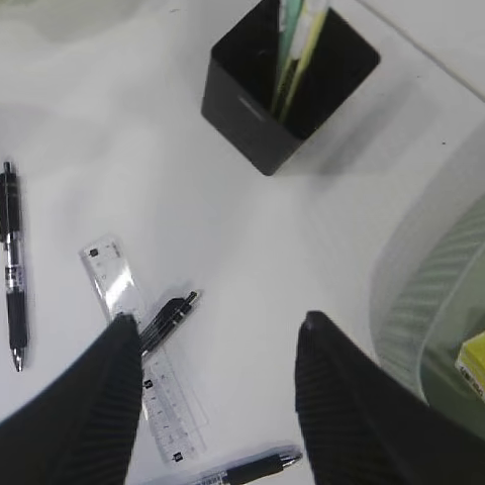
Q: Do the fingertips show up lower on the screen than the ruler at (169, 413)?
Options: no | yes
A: no
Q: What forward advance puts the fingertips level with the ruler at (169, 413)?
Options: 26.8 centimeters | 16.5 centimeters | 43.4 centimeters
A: 16.5 centimeters
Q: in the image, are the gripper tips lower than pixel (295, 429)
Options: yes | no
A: no
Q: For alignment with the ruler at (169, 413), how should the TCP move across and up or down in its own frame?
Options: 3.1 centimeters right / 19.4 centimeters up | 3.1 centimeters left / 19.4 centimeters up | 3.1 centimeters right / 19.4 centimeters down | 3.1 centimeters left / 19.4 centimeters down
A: 3.1 centimeters left / 19.4 centimeters down
